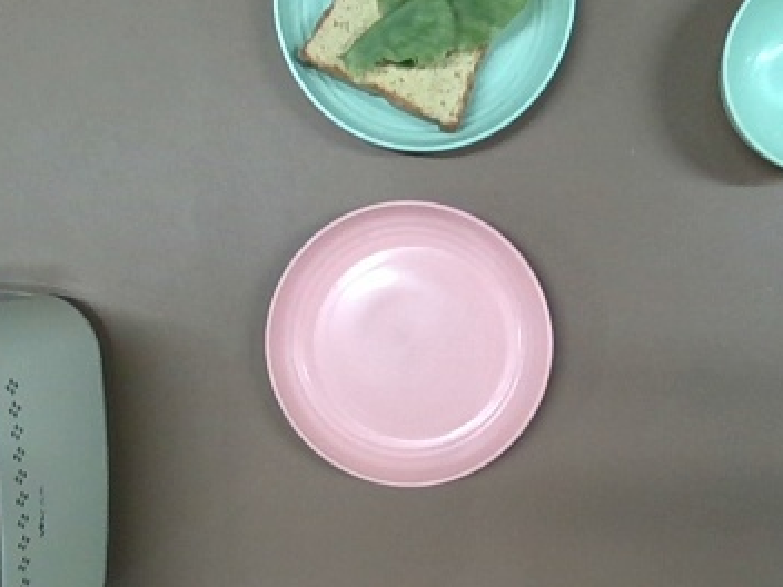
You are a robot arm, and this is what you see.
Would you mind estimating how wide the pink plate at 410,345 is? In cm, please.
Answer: 20.2
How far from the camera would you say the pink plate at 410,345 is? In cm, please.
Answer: 61.9
